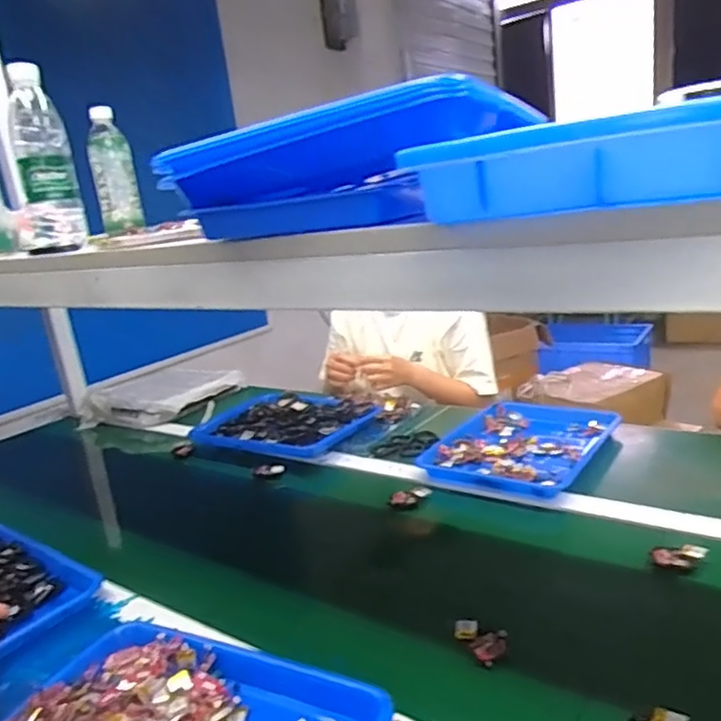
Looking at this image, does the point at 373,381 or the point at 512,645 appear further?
the point at 512,645

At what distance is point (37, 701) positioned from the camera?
1.821 feet

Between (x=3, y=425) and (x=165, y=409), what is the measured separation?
984 millimetres

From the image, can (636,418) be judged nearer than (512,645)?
No

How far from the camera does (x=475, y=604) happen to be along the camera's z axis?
1.662m

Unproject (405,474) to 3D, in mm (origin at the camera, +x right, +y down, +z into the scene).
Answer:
(73, 183, 976)

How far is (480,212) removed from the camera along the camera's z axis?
0.337m

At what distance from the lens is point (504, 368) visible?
256.8 centimetres

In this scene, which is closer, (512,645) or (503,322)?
(512,645)

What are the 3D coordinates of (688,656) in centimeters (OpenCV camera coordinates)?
(71.4, 64.5, 129.8)

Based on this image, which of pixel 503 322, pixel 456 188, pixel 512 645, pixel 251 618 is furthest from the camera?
pixel 503 322

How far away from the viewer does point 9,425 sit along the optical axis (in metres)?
2.042

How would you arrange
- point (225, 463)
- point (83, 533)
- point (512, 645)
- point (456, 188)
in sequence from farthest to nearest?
point (512, 645), point (83, 533), point (225, 463), point (456, 188)

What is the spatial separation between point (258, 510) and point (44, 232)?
1.193 meters

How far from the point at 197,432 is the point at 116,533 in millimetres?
480

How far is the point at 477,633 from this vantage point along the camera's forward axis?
0.600 meters

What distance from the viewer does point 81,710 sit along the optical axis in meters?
0.551

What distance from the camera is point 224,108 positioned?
2.408 metres

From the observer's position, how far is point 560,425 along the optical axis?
1.056 meters

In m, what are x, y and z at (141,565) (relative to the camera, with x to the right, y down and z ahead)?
(-0.540, 0.508, 1.538)

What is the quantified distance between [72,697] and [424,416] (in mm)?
762

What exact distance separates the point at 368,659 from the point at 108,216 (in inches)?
52.31

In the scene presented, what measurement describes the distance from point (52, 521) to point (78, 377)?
35.1 centimetres
